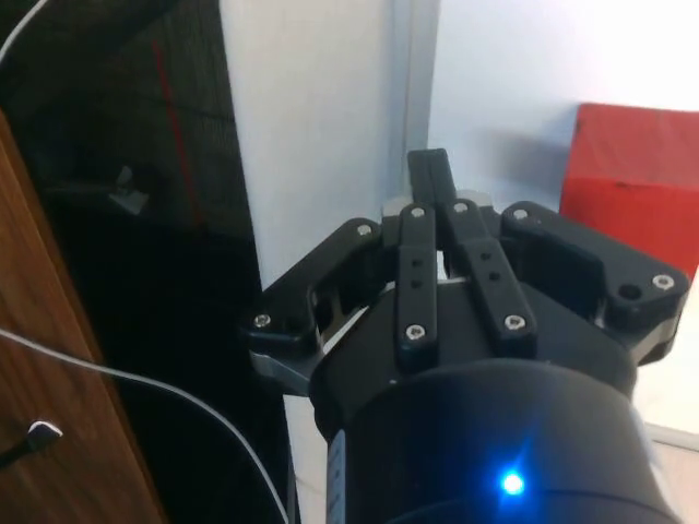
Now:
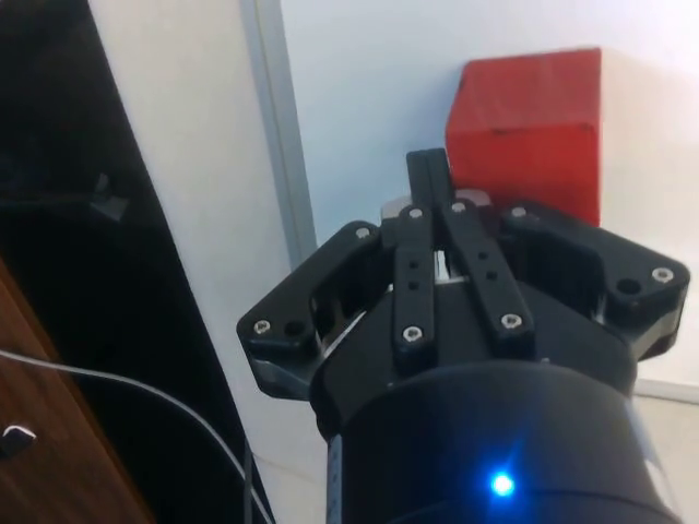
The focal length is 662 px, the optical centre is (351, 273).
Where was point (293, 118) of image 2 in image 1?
hidden
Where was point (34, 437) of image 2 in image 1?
[61, 434]
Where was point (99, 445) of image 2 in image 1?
[128, 447]
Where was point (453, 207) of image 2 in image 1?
moved
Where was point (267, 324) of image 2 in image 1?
moved
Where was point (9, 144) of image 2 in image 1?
[34, 131]
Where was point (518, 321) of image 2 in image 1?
moved
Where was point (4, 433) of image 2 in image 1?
[30, 429]
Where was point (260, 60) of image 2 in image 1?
[396, 96]
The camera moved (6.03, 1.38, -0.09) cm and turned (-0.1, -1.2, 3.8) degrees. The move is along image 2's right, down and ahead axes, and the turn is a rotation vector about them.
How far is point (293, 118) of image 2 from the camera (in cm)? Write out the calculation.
Same point in image 1: hidden, so can't triangulate
Estimated depth ~ 30.6 cm
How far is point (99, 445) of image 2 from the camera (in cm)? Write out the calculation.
Same point in image 1: (128, 447)
Lens distortion: small
Without the rotation = (128, 447) rotated by (0.1, 1.2, -3.8) degrees = (155, 458)
Parallax in x = 155 - 99 = 56 px
Pixels from centre = 155 - 351 = -196 px
Depth = (focal length * move right - pixels from centre * move ahead) / parallax = (662 * 6.03 - (-196) * (-0.09)) / 56 = (3991.86 - 17.64) / 56 = 3974.22 / 56 = 71.0 cm
